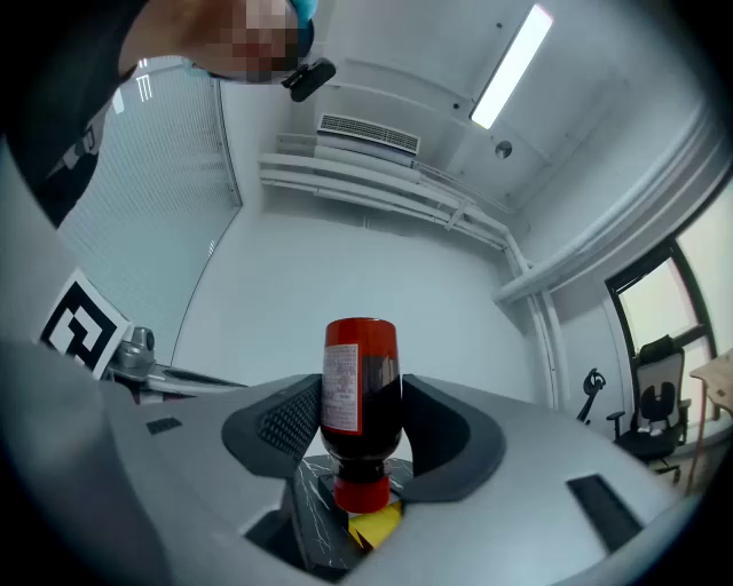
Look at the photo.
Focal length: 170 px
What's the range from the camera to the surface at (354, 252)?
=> 1.568m
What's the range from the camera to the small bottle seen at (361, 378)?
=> 0.097m
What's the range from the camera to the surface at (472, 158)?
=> 1.579m
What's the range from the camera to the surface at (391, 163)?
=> 1.354m
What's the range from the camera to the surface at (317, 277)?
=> 1.345m
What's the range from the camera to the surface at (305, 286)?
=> 1.278m
